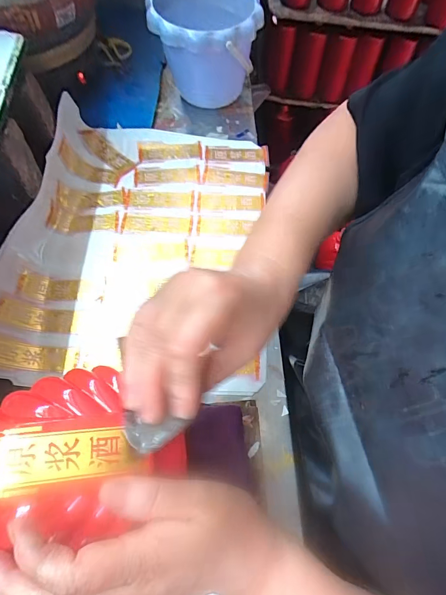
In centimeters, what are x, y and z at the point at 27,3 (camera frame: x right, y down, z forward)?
(-20.6, -30.8, 44.5)

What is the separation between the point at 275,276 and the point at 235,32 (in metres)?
0.407

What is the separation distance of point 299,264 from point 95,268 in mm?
275

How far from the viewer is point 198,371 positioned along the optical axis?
0.198 m

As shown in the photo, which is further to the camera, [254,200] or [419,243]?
[254,200]

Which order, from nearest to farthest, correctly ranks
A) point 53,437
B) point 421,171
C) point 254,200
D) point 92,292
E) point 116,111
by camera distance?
point 53,437 < point 421,171 < point 92,292 < point 254,200 < point 116,111

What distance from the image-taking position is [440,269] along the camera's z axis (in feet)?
0.624

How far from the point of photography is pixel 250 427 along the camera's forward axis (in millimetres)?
307

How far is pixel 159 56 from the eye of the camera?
640mm

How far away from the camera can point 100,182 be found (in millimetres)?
531

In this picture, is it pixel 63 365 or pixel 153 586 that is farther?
pixel 63 365

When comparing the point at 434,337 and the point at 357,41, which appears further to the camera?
the point at 357,41

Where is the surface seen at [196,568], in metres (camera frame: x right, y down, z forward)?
(-0.015, 0.154, 0.178)

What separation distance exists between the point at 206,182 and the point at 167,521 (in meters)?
0.450

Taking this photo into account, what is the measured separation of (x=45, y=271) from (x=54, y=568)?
0.344 metres

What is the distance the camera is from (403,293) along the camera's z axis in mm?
206

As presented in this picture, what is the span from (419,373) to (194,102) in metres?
0.576

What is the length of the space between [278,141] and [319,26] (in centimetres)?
42.7

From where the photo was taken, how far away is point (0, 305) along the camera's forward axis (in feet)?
1.301

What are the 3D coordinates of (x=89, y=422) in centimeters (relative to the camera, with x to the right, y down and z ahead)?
(-8.1, 7.8, 21.1)

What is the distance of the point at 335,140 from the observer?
33.5 cm

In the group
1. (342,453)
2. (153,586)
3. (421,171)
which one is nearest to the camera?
(153,586)

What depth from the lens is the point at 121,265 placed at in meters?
0.453
